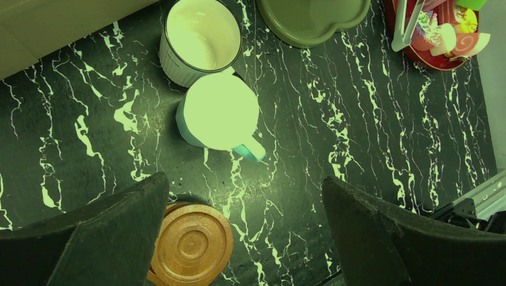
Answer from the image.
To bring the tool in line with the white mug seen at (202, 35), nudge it left.
